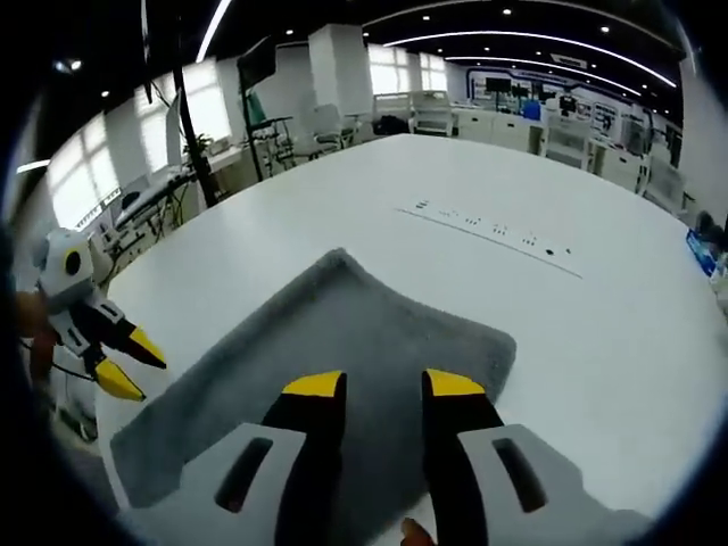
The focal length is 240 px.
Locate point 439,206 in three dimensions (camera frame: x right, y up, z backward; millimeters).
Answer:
(98, 91, -356)

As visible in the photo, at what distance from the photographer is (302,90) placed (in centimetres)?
369.3

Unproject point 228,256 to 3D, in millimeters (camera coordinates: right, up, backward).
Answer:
(-226, 13, -317)

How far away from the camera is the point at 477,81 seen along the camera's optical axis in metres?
4.68

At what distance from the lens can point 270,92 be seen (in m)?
3.35

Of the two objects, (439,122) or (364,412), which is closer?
(364,412)

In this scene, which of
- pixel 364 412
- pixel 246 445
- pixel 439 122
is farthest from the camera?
pixel 439 122

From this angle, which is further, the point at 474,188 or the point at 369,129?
the point at 369,129

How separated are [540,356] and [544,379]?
0.02 m

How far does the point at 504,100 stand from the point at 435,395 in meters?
6.26

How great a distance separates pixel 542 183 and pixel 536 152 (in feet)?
7.53

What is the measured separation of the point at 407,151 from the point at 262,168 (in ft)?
6.12

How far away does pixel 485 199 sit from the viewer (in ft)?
1.20

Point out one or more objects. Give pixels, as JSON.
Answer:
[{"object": "towel", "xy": [353, 317]}]

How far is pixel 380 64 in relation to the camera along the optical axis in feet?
13.03

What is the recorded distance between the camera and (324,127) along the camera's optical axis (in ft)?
9.88

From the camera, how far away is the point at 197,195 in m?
1.61

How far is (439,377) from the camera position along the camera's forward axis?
0.10m
